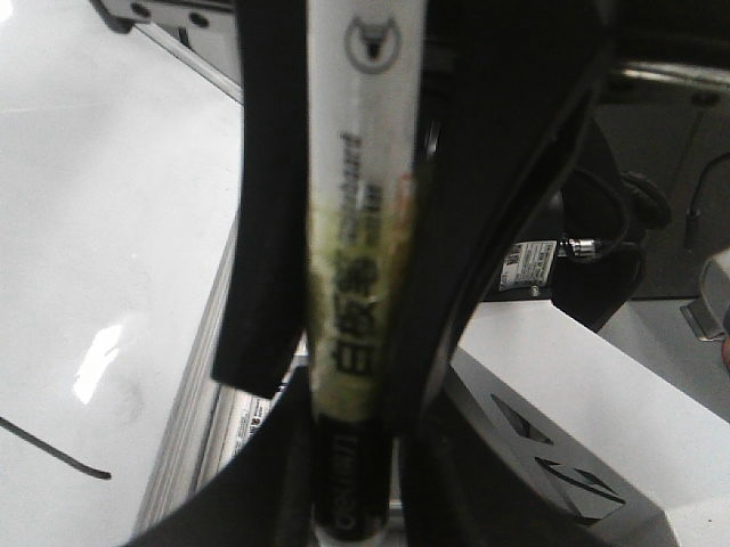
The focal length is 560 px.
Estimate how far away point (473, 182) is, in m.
0.09
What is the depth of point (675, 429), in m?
0.43
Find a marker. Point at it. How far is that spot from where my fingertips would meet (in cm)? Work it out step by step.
Where the fingertips would meet: at (363, 410), depth ≈ 11.6 cm
Marker: at (363, 42), depth ≈ 6.9 cm
Forward = object depth − fingertip depth = 6.9 − 11.6 = -4.7 cm
Right of the fingertips ≈ 0.0 cm
Down from the fingertips ≈ -5.8 cm
Distance = √(forward² + right² + down²) = √((-4.7)² + 0.0² + (-5.8)²) = 7.5 cm
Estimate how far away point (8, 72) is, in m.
0.31
